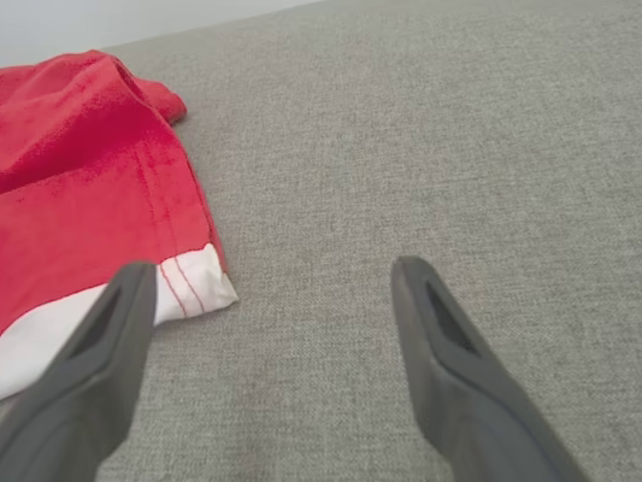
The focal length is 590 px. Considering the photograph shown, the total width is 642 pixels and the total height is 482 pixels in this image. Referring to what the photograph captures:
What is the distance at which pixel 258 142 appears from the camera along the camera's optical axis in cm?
25.6

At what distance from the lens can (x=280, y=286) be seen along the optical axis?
0.19 metres

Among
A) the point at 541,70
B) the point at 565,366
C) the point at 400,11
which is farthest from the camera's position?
the point at 400,11

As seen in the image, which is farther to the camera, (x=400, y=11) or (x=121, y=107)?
(x=400, y=11)

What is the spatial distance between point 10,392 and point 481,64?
0.23 m

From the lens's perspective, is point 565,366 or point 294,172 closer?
point 565,366

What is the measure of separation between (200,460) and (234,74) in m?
0.22

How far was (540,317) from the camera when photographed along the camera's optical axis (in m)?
0.17

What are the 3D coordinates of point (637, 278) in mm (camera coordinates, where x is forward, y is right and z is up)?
(169, 89, -11)

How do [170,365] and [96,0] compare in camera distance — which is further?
[96,0]

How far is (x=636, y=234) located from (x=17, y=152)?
227mm

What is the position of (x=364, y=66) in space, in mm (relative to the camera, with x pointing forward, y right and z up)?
(293, 21, 85)

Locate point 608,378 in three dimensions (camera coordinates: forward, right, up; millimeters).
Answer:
(150, 73, -35)

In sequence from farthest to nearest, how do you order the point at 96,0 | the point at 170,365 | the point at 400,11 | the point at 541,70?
the point at 96,0 > the point at 400,11 > the point at 541,70 > the point at 170,365

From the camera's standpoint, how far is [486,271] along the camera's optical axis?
0.18m

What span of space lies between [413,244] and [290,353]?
0.06 metres

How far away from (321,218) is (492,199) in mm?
59

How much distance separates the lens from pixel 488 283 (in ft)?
0.58

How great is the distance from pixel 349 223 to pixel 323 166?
3.7 cm

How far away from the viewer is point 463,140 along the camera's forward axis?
228mm

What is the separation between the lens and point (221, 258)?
0.673 feet

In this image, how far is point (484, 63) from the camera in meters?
0.27

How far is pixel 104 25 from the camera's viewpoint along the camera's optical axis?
0.60 metres
